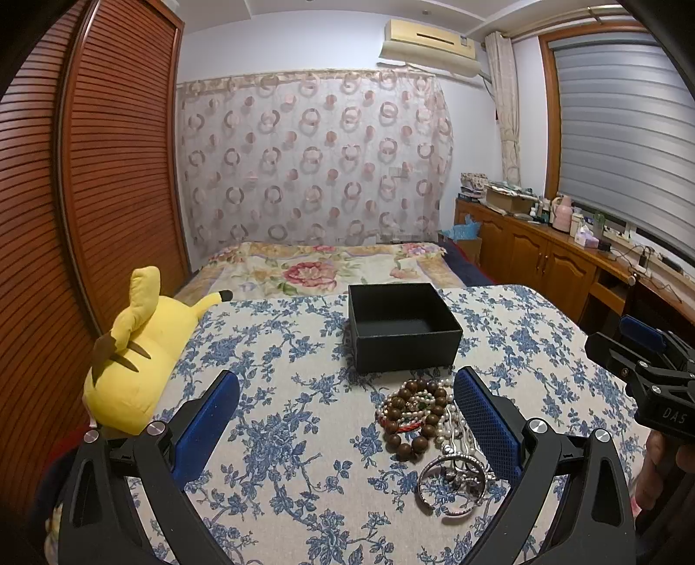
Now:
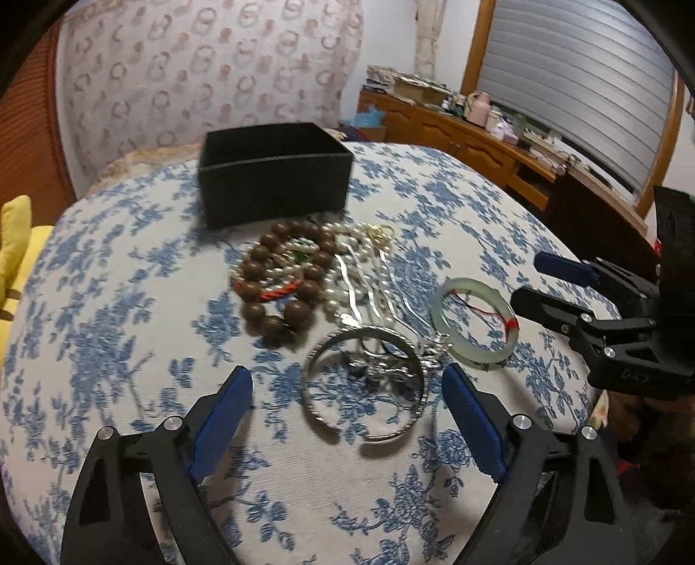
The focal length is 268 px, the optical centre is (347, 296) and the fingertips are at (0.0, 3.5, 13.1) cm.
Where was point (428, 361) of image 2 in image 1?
[489, 475]
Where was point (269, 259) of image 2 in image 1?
[404, 406]
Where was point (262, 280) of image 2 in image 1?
[398, 419]
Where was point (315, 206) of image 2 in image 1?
[433, 363]
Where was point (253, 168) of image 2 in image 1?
[394, 340]
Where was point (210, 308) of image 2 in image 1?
[362, 432]
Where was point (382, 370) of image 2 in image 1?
[463, 478]
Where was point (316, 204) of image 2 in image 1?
[434, 362]
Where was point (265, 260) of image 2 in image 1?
[401, 407]
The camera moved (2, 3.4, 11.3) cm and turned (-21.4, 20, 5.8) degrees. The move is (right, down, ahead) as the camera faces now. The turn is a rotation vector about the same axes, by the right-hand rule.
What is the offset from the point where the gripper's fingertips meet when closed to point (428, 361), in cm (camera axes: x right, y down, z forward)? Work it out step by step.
Same point in image 1: (489, 475)
Lens distortion: too large to triangulate
Estimated depth ≈ 13.9 cm
Right of the camera ≈ 4.4 cm
Down from the camera ≈ 3.6 cm
From the fingertips = (right, down, depth) − fingertips = (4.4, 3.6, 13.9) − (0.0, 3.5, 13.1) = (4.4, 0.1, 0.8) cm
Would the fingertips close on that exact spot? maybe
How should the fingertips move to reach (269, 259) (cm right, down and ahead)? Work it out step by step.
Same point in image 1: (404, 406)
Lens distortion: too large to triangulate
Estimated depth ≈ 17.0 cm
Right of the camera ≈ -5.1 cm
Down from the camera ≈ -2.4 cm
From the fingertips = (right, down, depth) − fingertips = (-5.1, -2.4, 17.0) − (0.0, 3.5, 13.1) = (-5.1, -5.9, 3.9) cm
Would the fingertips close on that exact spot? no
